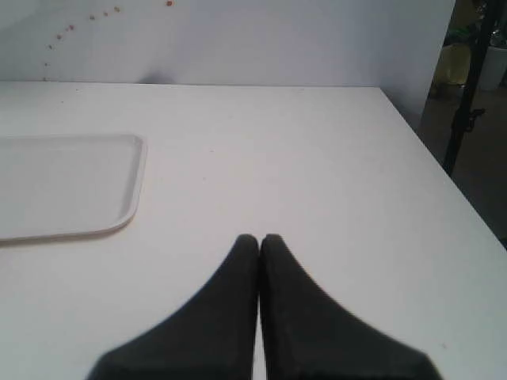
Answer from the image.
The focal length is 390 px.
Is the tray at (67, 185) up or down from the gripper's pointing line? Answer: Down
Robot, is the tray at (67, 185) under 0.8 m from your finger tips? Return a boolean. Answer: True
